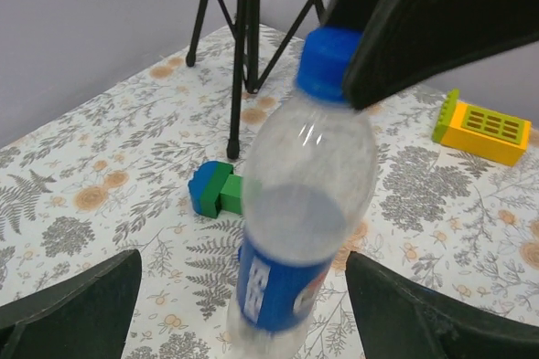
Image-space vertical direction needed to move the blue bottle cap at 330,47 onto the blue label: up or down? down
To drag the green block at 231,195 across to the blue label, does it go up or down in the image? down
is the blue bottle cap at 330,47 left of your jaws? no
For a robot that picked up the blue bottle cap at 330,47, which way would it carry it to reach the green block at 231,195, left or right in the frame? left
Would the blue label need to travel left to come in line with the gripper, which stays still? yes
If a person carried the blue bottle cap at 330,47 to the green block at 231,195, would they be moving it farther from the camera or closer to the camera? farther
